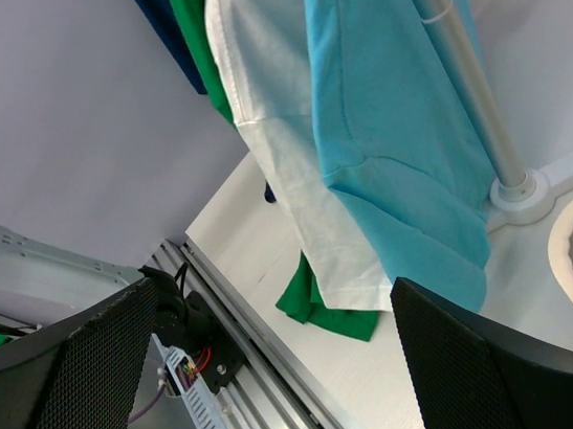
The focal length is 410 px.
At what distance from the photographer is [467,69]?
324 millimetres

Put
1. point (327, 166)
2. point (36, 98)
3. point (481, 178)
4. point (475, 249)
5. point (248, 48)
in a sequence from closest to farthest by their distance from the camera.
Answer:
point (327, 166)
point (248, 48)
point (475, 249)
point (481, 178)
point (36, 98)

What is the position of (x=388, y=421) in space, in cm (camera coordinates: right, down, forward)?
(10.5, 21.3, 41.5)

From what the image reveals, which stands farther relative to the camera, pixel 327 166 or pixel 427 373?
pixel 327 166

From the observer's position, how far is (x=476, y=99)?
0.34m

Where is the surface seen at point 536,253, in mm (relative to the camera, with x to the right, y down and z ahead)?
(253, 40, 415)

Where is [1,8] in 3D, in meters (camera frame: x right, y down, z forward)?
(-0.432, -0.312, 0.619)

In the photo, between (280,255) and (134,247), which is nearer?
(280,255)

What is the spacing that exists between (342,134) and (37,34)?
650mm

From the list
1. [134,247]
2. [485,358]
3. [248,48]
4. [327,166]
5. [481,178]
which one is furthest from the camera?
[134,247]

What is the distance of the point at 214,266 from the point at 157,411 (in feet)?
0.83

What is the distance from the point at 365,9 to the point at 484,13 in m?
0.51

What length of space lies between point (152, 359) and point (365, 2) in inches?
25.54

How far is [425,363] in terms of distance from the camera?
114 mm

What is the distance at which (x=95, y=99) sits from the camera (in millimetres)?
729

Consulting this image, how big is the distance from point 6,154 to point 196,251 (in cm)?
36.6

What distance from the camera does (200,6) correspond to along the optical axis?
0.824ft

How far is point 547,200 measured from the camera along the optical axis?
0.42m

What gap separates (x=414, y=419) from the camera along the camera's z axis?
400 millimetres

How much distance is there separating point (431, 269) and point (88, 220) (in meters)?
0.71

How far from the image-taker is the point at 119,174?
2.611 feet

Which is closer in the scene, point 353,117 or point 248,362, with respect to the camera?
point 353,117

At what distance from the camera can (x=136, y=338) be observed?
0.12m
